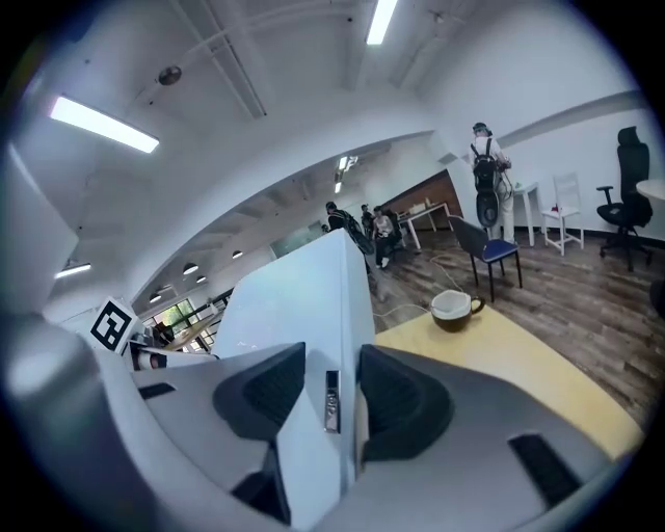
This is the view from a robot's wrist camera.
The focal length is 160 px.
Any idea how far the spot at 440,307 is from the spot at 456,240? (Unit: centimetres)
343.7
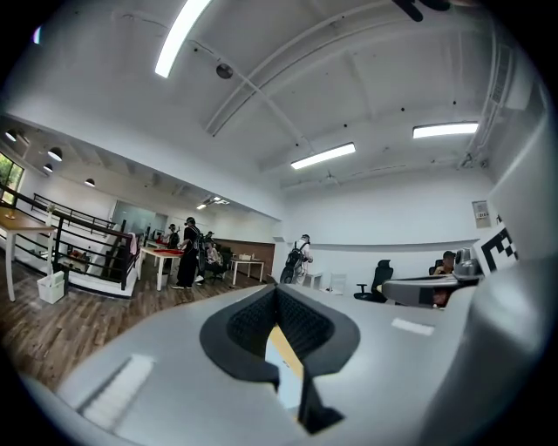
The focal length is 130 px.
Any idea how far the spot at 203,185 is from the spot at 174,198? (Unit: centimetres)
452.2
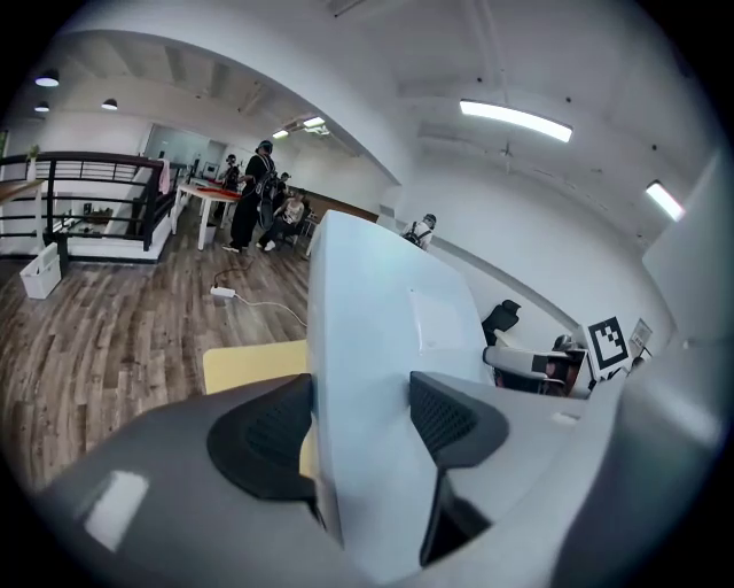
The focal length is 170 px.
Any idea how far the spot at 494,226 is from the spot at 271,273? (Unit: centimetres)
366.7
